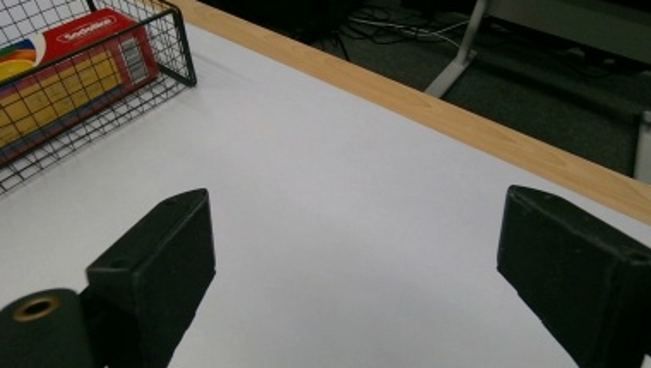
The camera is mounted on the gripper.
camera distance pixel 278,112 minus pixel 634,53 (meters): -0.950
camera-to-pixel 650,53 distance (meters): 1.273
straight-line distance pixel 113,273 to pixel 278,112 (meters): 0.297
